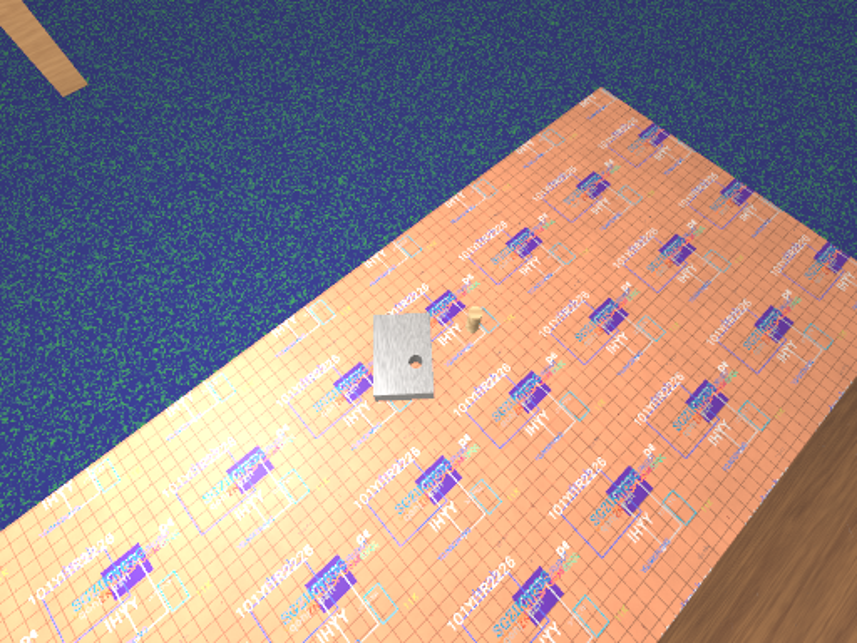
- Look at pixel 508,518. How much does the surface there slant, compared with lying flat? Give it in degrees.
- 0 deg.
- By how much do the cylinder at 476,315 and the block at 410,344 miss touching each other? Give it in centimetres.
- 5.6cm.
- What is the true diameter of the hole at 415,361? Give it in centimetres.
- 2.0cm.
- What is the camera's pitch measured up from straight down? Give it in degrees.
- 23 deg.
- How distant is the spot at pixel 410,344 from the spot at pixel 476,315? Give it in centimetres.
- 10.3cm.
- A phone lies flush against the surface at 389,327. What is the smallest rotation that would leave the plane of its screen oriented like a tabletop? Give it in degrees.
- 0 deg.
